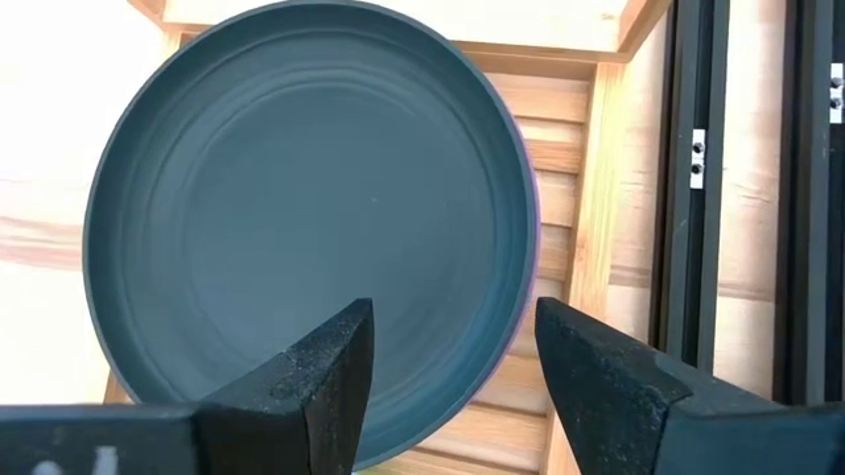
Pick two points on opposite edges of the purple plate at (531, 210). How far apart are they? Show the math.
Real span ~ 19.7 cm
Opposite edges: (103, 153), (531, 291)
Apparent span = sqrt((531 - 103)**2 + (291 - 153)**2) = 450 px
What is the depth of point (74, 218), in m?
0.251
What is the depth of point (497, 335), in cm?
16.6
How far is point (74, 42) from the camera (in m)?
0.266
